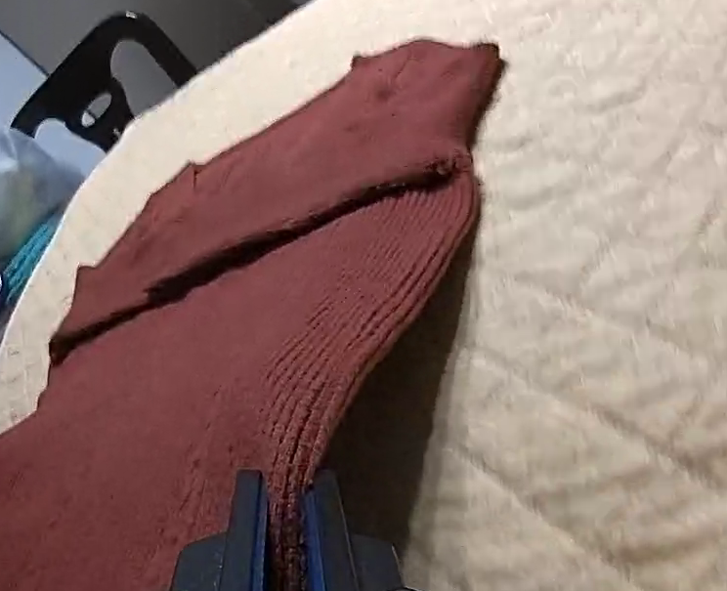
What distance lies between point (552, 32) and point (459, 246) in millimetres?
168

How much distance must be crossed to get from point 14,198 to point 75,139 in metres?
0.21

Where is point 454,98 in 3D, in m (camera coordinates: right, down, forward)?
(0.049, -0.102, 0.300)

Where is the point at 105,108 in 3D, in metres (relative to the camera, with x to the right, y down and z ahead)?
(-0.457, -0.348, 0.984)

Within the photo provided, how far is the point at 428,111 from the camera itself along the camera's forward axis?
1.015ft

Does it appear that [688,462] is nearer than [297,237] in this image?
Yes

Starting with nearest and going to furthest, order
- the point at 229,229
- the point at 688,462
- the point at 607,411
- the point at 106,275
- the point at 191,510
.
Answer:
1. the point at 688,462
2. the point at 607,411
3. the point at 191,510
4. the point at 229,229
5. the point at 106,275

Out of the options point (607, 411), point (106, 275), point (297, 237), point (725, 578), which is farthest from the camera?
point (106, 275)

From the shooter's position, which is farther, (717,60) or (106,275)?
(106,275)

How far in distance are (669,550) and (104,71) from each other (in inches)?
42.51

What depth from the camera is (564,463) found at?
16.3 centimetres

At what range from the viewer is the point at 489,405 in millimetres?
193

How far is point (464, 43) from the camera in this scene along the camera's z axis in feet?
1.24

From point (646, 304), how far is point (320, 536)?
0.433ft

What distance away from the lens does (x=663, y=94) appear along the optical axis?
23.2cm

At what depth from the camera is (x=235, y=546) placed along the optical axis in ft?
0.32

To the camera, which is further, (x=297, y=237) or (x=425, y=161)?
(x=297, y=237)

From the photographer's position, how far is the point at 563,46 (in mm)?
303

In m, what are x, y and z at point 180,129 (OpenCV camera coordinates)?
(-0.216, -0.204, 0.686)

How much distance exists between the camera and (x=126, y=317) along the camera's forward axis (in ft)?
1.29

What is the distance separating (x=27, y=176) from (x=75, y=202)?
24.2cm

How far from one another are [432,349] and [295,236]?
12.4cm

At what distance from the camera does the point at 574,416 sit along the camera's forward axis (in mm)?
172
